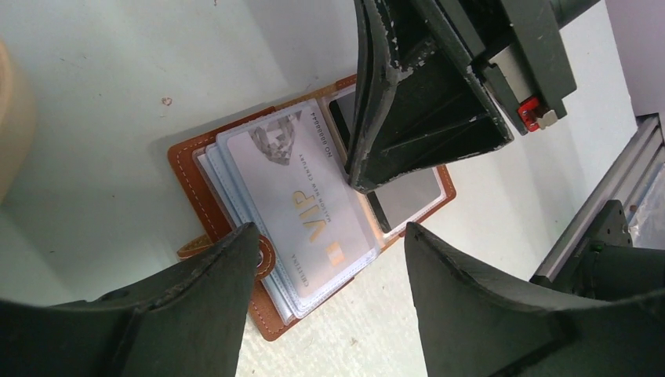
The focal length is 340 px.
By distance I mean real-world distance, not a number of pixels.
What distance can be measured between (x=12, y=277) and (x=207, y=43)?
0.123m

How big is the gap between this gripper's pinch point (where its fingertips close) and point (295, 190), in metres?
0.031

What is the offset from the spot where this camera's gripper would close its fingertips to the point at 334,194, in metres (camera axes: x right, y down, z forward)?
(0.002, -0.015, 0.031)

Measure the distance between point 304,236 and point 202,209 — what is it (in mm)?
50

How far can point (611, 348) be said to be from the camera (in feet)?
0.140

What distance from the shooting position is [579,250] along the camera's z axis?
33.3cm

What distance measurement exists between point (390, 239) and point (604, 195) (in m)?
0.328

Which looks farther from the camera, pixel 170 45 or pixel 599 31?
pixel 599 31

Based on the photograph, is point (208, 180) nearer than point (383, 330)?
Yes

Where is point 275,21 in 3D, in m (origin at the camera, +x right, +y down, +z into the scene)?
(-0.032, -0.090, 0.180)

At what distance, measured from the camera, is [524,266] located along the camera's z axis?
29.4 centimetres

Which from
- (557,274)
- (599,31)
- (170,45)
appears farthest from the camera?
(599,31)

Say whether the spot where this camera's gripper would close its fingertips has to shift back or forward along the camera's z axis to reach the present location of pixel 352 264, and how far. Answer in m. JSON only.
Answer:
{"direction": "forward", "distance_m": 0.035}

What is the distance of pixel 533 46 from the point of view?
0.326 ft

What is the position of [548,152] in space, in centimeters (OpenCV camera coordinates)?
(20.8, -3.6, 32.5)

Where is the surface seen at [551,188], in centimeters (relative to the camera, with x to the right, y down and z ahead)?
(21.2, -0.1, 32.5)

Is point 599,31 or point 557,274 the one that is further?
point 599,31

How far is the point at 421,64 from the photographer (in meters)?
0.113

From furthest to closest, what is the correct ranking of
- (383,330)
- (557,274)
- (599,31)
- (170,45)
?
(599,31), (557,274), (383,330), (170,45)

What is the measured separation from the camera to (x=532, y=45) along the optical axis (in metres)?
0.099

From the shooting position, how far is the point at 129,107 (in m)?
0.143

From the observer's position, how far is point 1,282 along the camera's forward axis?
0.392 feet

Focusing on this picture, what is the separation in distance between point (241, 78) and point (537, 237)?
29.0 cm

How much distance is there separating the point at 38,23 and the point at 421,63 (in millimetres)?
145

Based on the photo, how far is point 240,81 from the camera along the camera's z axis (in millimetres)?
169

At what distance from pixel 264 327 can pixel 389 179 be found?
0.316 feet

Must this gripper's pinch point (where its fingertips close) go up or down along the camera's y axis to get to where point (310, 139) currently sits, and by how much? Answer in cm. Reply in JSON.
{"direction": "up", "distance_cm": 4.4}
